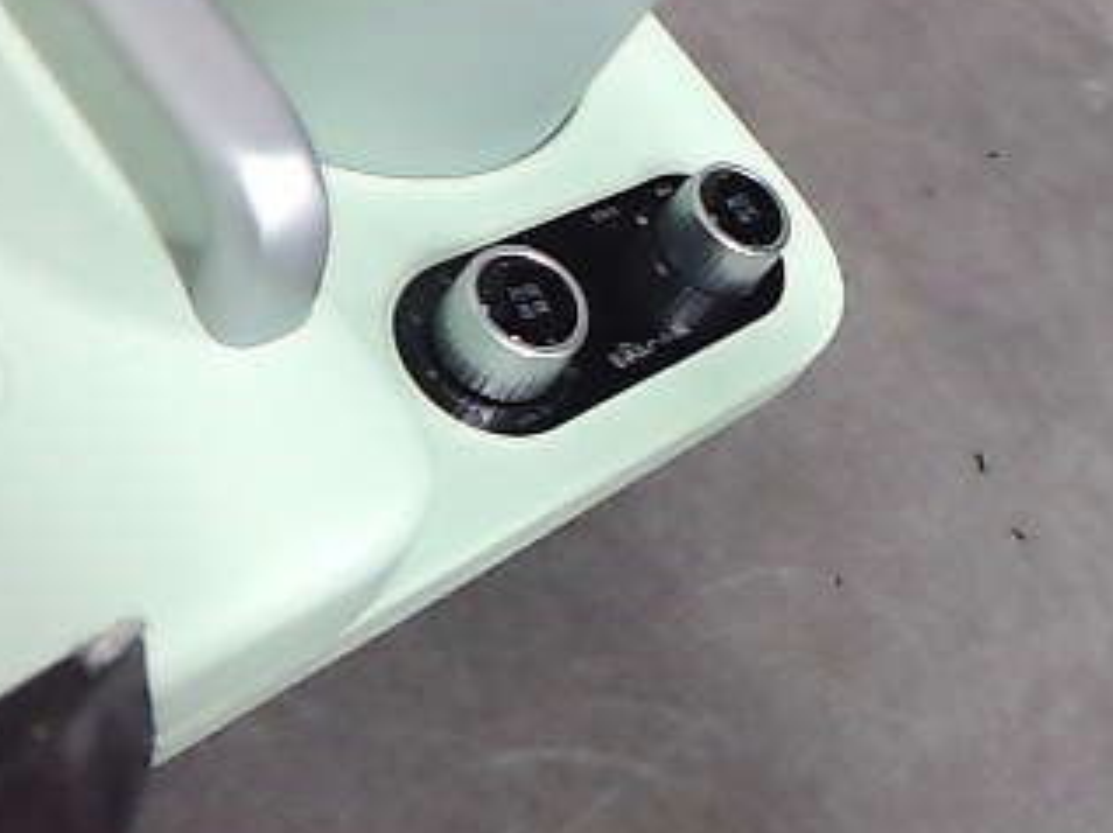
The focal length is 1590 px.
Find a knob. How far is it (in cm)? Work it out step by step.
Position in the image: (512, 313)
Edge pixels: (462, 386), (554, 263)
Apparent span = √((554 - 462)² + (386 - 263)²) = 154 px
Real span ≈ 3.8 cm
Distance from the camera = focal length · real span / apparent span = 1590 · 3.8 / 154 = 39.2 cm
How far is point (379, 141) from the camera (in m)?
0.39
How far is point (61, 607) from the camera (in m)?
0.27
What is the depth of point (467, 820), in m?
0.37
